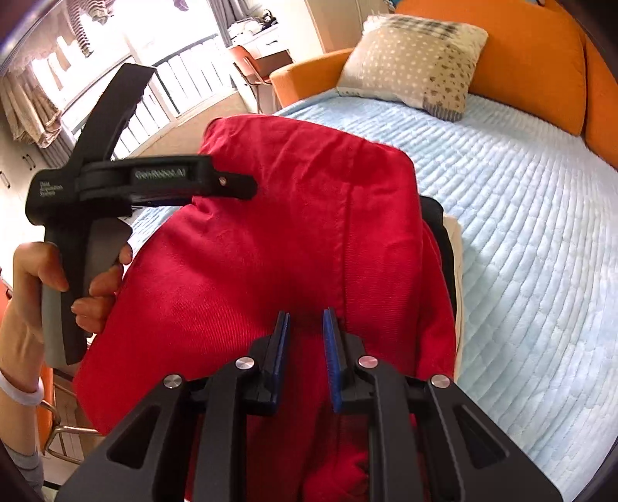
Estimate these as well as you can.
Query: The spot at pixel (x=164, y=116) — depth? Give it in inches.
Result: 66.5 in
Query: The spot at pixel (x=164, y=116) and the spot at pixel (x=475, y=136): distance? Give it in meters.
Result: 2.461 m
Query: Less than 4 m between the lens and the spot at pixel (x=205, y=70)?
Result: Yes
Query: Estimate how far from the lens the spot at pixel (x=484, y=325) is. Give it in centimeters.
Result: 18.8 cm
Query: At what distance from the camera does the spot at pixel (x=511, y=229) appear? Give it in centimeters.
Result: 23.2 cm
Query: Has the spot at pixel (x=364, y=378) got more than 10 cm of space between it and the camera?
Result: No
